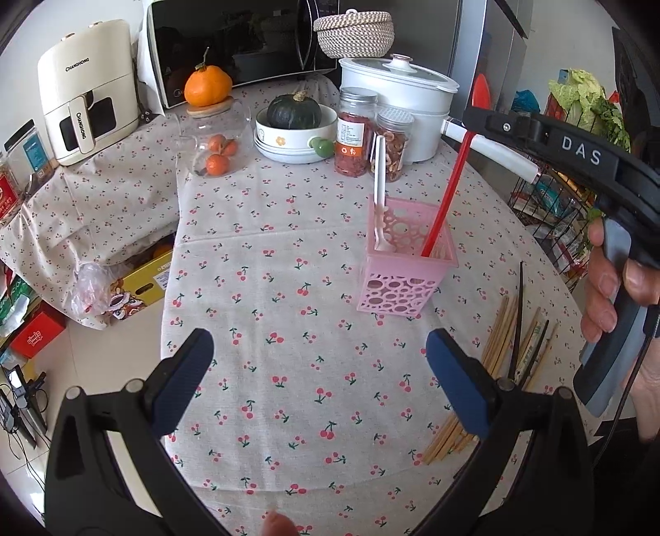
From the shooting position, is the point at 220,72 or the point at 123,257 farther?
the point at 123,257

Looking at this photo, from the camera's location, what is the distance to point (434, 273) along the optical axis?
19.5 cm

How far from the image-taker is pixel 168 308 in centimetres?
25.8

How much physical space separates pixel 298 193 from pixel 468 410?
36.2cm

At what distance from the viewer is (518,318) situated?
0.24 m

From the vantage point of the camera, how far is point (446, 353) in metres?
0.09

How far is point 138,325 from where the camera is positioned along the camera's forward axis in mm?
550

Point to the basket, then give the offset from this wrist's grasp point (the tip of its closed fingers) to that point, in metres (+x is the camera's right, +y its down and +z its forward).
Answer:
(406, 264), offset (0.070, -0.031, 0.062)

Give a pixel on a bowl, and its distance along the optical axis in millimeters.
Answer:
(295, 132), 366 millimeters

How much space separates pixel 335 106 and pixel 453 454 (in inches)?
32.02

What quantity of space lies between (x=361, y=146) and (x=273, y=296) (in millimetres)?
267

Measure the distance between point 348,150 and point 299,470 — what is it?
0.42 metres

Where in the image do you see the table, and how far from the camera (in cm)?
(289, 330), 25.1 cm

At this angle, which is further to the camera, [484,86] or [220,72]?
[220,72]

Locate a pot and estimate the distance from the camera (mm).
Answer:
(408,103), 338 mm

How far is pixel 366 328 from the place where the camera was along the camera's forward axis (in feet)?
0.83

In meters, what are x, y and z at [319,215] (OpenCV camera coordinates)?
(0.000, -0.061, 0.353)

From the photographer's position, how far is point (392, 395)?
0.21 metres

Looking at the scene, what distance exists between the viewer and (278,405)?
20.2 centimetres

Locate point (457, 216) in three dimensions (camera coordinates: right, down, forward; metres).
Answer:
(0.226, -0.070, 0.367)

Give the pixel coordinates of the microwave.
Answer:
(235,41)

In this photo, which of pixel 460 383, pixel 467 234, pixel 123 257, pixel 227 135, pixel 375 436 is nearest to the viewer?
pixel 460 383
